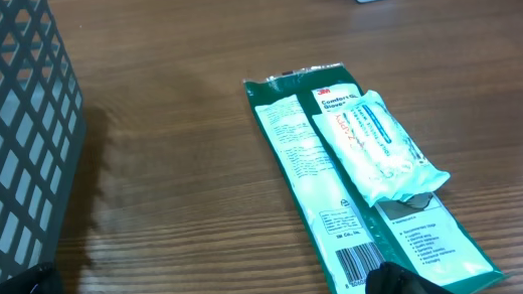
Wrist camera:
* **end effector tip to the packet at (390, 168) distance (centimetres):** 26
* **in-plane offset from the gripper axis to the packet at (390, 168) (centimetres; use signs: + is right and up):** 16, -6
